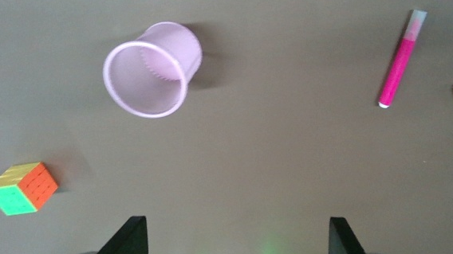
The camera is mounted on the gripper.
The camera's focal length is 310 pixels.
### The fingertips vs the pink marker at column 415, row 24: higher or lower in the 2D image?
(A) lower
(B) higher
A

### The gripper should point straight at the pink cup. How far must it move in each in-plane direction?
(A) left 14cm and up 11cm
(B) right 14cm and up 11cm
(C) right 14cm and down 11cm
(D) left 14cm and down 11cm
A

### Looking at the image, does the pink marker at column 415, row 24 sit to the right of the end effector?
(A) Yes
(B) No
A

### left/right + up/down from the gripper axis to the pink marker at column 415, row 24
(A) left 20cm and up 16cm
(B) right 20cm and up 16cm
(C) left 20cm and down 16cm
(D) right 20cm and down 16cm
B

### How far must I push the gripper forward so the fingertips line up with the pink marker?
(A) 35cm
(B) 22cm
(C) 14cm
B

